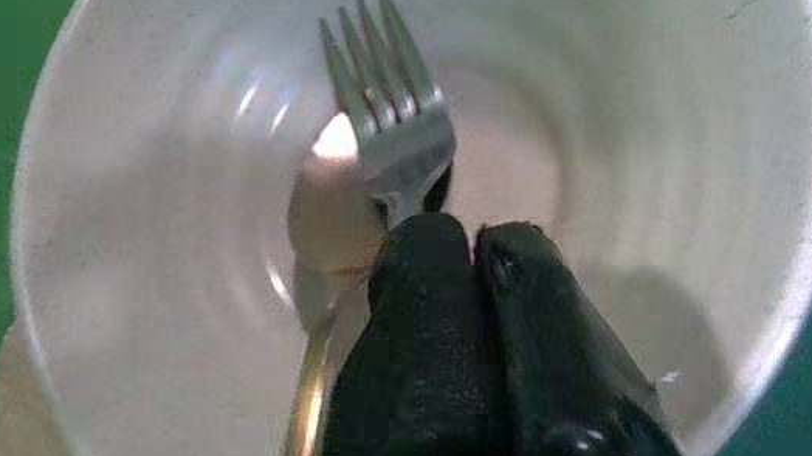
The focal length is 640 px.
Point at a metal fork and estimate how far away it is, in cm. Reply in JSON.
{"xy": [388, 93], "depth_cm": 17.1}
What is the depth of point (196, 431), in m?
0.136
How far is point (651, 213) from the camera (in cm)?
12.6
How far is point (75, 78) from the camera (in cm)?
15.3
